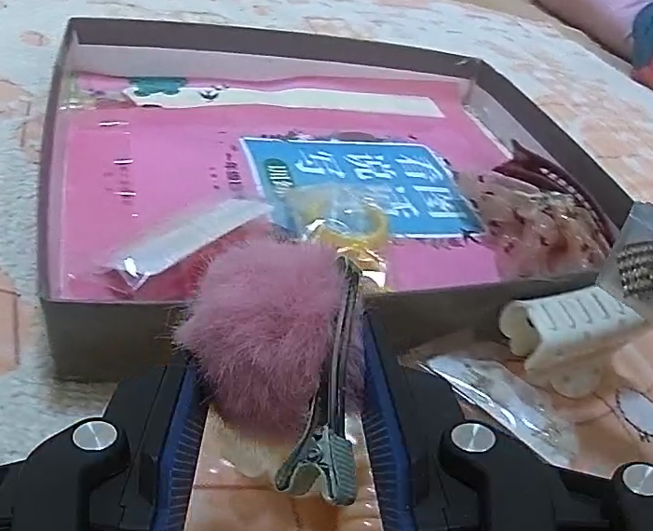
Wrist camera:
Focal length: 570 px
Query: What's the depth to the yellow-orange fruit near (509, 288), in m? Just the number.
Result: not in frame
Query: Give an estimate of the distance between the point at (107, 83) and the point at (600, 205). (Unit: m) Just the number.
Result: 0.306
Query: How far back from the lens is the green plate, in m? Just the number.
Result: not in frame
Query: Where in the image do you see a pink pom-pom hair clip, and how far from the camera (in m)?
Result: (267, 333), 0.097 m
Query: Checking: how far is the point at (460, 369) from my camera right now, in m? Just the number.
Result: 0.196
